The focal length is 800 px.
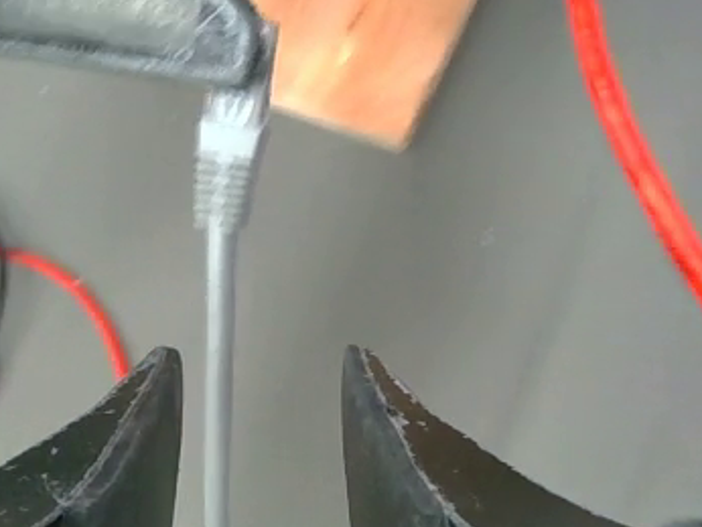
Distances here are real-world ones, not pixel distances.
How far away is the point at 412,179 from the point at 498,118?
0.194 ft

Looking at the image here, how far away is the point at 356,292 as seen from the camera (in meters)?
0.45

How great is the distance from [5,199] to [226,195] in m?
0.39

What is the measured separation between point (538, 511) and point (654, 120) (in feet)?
1.34

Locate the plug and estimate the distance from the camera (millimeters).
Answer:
[230, 157], 166 millimeters

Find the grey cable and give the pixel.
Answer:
(218, 349)

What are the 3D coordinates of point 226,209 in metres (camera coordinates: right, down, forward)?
(-0.027, -0.011, 0.169)

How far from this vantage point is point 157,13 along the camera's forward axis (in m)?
0.16

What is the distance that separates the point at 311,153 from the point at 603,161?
0.16 metres

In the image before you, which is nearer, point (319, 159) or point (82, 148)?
point (319, 159)

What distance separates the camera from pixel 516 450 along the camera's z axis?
1.341ft

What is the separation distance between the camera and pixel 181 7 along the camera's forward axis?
0.15 metres

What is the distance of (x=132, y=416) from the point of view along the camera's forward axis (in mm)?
103

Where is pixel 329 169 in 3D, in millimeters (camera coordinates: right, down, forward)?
(-13, -55, 468)

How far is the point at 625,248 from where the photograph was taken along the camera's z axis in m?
0.43

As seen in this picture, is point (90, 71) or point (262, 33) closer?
point (262, 33)

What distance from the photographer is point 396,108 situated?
1.515ft

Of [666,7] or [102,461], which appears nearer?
[102,461]

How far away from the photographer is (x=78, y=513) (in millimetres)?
73
